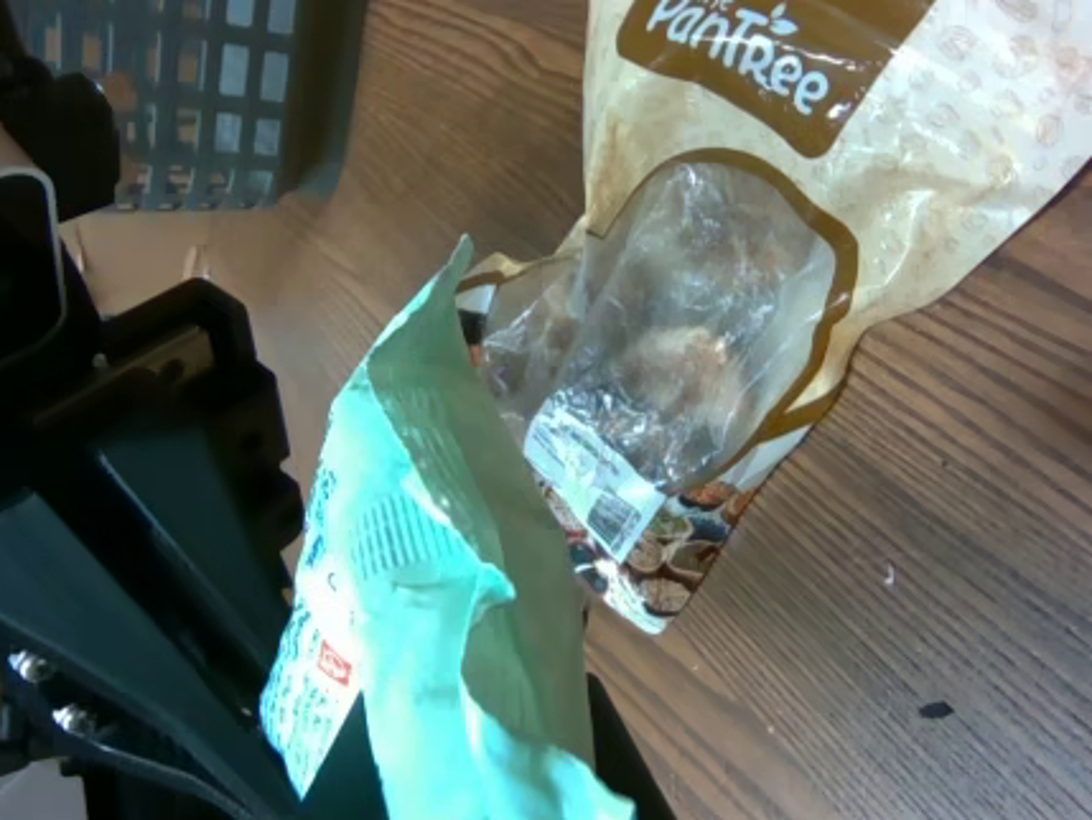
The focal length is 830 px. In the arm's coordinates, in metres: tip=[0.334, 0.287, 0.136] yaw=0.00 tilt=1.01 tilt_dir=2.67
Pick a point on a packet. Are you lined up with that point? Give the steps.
Packet: pixel (854, 108)
Where the gripper would land, going straight down: (1067, 564)
Offset right in the picture ≈ -0.036 m
Offset up in the picture ≈ 0.102 m
Picture right, in the arm's axes = (cos(yaw), sin(yaw)) = (cos(0.00), sin(0.00)) = (1.000, 0.000)
Picture up, in the arm's axes = (-sin(yaw), cos(yaw)) = (0.000, 1.000)
Move = offset right * picture right + offset up * picture up = -0.036 * (1.000, 0.000) + 0.102 * (0.000, 1.000) = (-0.036, 0.102) m
Target = tip + move = (0.334, 0.287) + (-0.036, 0.102) = (0.298, 0.389) m
Distance to move = sqrt((-0.036)^2 + 0.102^2) = 0.108 m
Lined up (within 0.02 m)? 0.108 >= 0.02, so no
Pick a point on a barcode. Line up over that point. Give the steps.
Barcode: pixel (614, 515)
Where the gripper would land, going straight down: (1067, 564)
Offset right in the picture ≈ -0.121 m
Offset up in the picture ≈ -0.003 m
Picture right, in the arm's axes = (cos(yaw), sin(yaw)) = (cos(0.00), sin(0.00)) = (1.000, 0.000)
Picture up, in the arm's axes = (-sin(yaw), cos(yaw)) = (0.000, 1.000)
Move = offset right * picture right + offset up * picture up = -0.121 * (1.000, 0.000) + (-0.003) * (0.000, 1.000) = (-0.121, -0.003) m
Target = tip + move = (0.334, 0.287) + (-0.121, -0.003) = (0.213, 0.284) m
Distance to move = sqrt((-0.121)^2 + (-0.003)^2) = 0.121 m
Lined up already (within 0.02 m)? 0.121 >= 0.02, so no
